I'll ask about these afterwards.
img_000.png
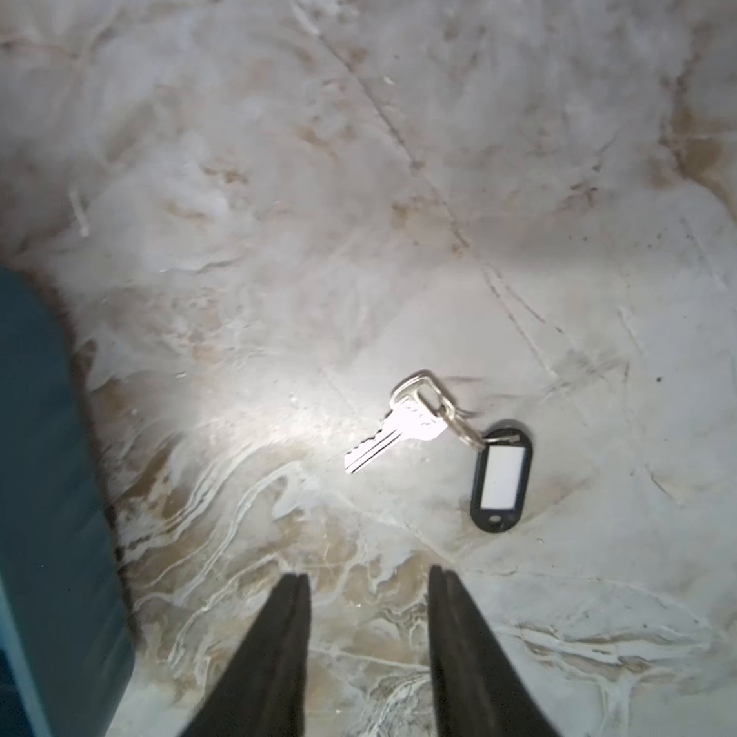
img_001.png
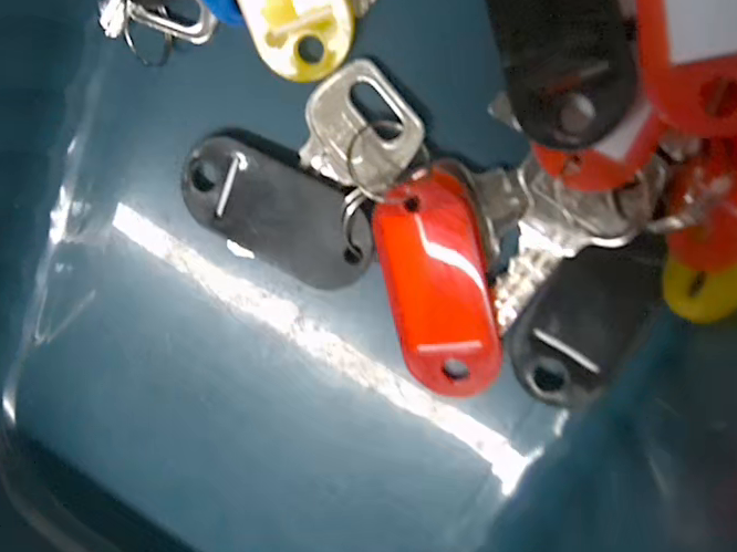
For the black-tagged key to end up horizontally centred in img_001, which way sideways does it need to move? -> right
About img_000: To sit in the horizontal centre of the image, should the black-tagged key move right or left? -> left
